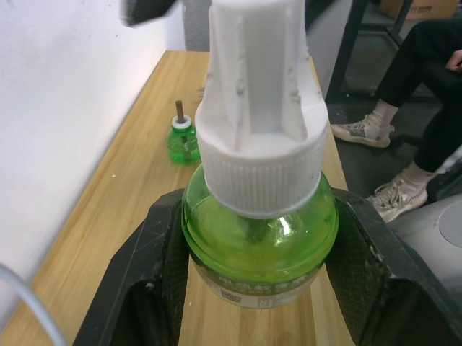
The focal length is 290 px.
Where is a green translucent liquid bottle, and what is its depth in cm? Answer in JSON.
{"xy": [258, 263], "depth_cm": 6.6}
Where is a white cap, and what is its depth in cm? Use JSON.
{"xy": [262, 113], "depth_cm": 5.4}
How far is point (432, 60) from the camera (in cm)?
91.9
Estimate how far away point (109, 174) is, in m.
0.345
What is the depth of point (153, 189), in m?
0.322
